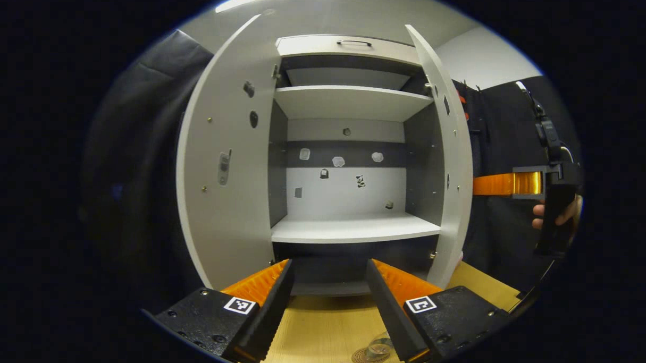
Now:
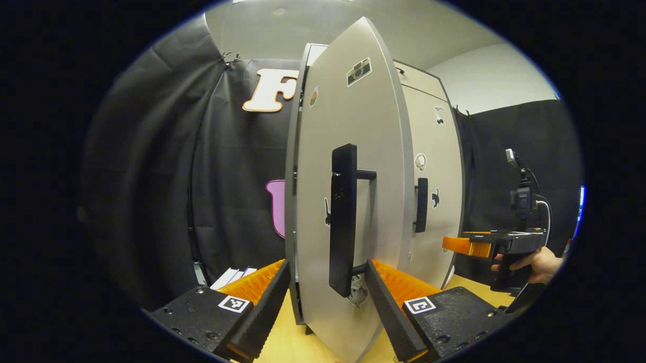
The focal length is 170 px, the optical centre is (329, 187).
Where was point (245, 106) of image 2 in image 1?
hidden
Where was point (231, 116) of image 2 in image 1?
hidden
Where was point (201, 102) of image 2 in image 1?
hidden
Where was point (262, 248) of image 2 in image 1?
hidden
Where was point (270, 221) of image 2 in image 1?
hidden
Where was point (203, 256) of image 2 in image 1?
hidden
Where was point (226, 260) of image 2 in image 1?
hidden
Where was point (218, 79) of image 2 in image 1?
hidden
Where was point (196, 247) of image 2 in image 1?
hidden
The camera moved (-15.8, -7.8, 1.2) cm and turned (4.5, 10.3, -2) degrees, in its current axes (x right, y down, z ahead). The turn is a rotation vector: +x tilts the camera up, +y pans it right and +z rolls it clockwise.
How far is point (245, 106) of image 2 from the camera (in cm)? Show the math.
In image 1: hidden, so can't triangulate
Depth ≈ 59.3 cm
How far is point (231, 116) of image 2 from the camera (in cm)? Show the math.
In image 1: hidden, so can't triangulate
Depth ≈ 59.0 cm
